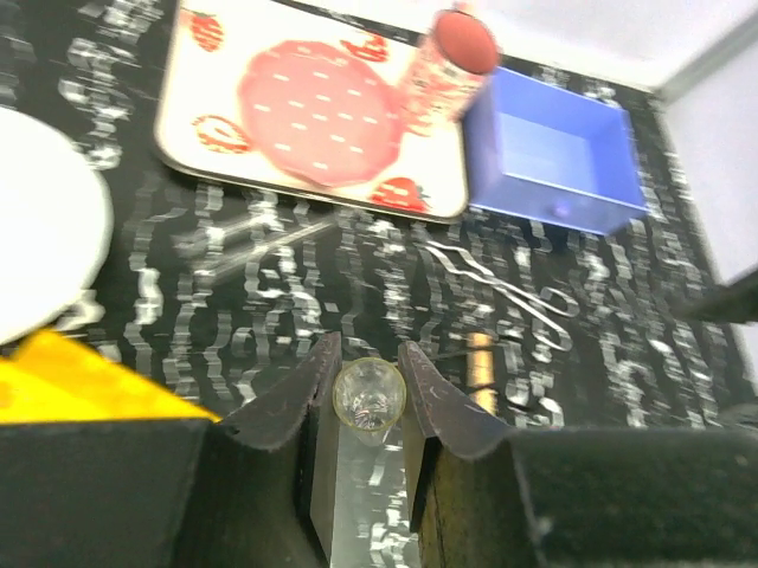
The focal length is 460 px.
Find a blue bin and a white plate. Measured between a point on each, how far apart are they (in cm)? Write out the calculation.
Blue bin: at (551, 160), depth ≈ 66.0 cm
White plate: at (56, 212), depth ≈ 37.4 cm
Offset in the image plane ≈ 52.5 cm
Depth offset = 66.0 − 37.4 = 28.6 cm
Distance = √(offset in the image plane² + depth offset²) = √(52.5² + 28.6²) = 59.8 cm
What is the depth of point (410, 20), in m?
0.651
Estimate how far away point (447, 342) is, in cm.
50.6
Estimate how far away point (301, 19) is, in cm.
56.3
